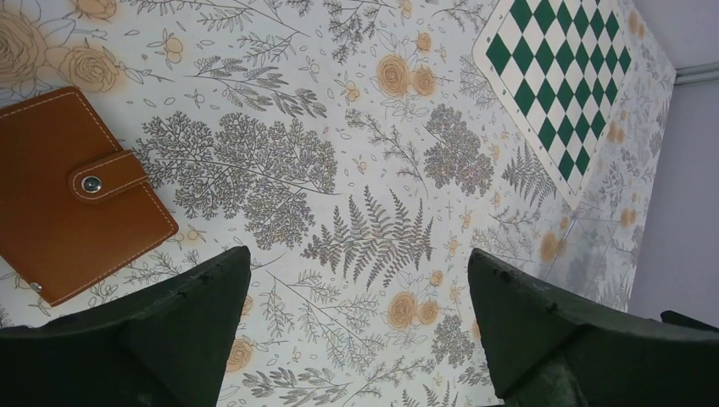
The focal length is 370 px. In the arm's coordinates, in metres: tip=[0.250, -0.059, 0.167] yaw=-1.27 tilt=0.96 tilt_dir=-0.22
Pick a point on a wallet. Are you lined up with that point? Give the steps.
Wallet: pixel (86, 218)
Going straight down, the gripper lands at: (239, 217)
Offset right in the picture ≈ -0.094 m
Offset up in the picture ≈ 0.006 m
Picture right, in the arm's axes = (cos(yaw), sin(yaw)) = (cos(-1.27), sin(-1.27)) = (0.296, -0.955)
Picture up, in the arm's axes = (-sin(yaw), cos(yaw)) = (0.955, 0.296)
Move = offset right · picture right + offset up · picture up = -0.094 · (0.296, -0.955) + 0.006 · (0.955, 0.296) = (-0.022, 0.092) m
Target = tip + move = (0.250, -0.059) + (-0.022, 0.092) = (0.228, 0.033) m
Length of the move = √((-0.022)² + 0.092²) = 0.095 m
Lined up (within 0.02 m)? 0.095 ≥ 0.02, so no
